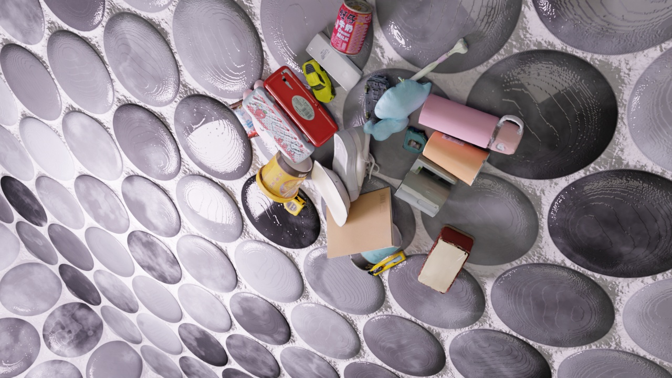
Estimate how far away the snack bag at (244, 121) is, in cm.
126.2
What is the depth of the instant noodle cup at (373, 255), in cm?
124.6
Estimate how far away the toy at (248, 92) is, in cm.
120.2
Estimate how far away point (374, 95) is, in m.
1.031
